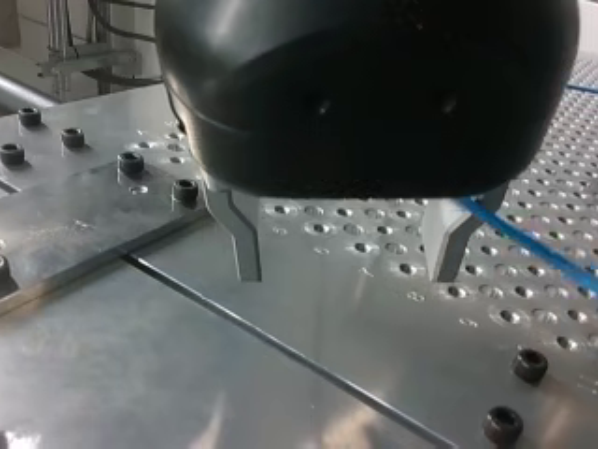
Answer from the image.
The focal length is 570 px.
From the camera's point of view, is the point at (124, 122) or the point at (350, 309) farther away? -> As for the point at (350, 309) and the point at (124, 122), the farther away is the point at (124, 122).
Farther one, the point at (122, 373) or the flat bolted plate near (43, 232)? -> Ranking the point at (122, 373) and the flat bolted plate near (43, 232) by depth, the farther comes out as the flat bolted plate near (43, 232).
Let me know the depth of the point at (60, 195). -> From the lens, the point at (60, 195) is about 21.4 centimeters away.
